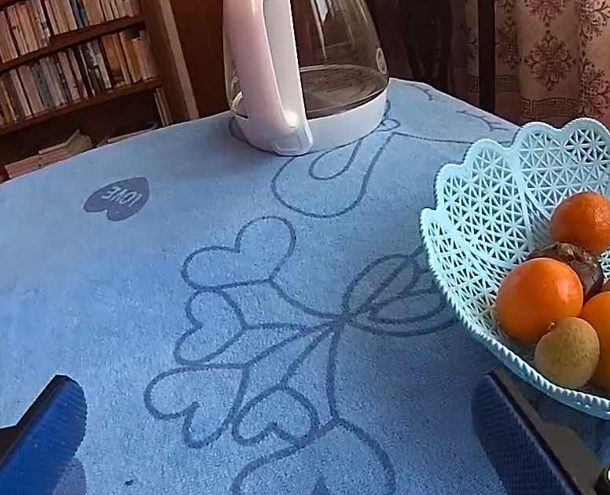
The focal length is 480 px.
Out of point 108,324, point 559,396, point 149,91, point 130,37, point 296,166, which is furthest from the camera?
point 149,91

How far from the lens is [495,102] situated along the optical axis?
1.121 m

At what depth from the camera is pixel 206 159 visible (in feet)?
1.430

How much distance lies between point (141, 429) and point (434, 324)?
148mm

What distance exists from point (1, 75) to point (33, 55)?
0.199 metres

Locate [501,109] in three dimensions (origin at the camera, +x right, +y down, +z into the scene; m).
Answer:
(0.513, -0.353, 1.145)

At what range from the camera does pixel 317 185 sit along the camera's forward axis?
1.160 feet

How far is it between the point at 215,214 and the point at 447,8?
1.056m

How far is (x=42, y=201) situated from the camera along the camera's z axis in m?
0.424

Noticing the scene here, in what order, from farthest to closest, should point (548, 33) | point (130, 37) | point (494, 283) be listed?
point (130, 37)
point (548, 33)
point (494, 283)

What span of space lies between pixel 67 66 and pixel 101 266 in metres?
1.719

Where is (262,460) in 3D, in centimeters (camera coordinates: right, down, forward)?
(-1.6, 8.6, 18.3)

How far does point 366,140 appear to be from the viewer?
0.418m

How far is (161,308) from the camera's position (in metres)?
0.270

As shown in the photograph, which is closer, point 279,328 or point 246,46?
point 279,328

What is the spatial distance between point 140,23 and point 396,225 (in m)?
1.696

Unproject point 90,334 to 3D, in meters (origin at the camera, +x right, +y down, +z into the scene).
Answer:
(-0.125, 0.051, 0.260)

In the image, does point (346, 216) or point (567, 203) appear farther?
point (346, 216)

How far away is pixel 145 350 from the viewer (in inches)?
9.61

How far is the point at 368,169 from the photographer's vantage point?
362mm

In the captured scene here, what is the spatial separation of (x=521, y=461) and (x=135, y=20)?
1.858 metres

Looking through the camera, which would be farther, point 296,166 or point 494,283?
point 296,166

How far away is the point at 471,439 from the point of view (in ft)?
0.570
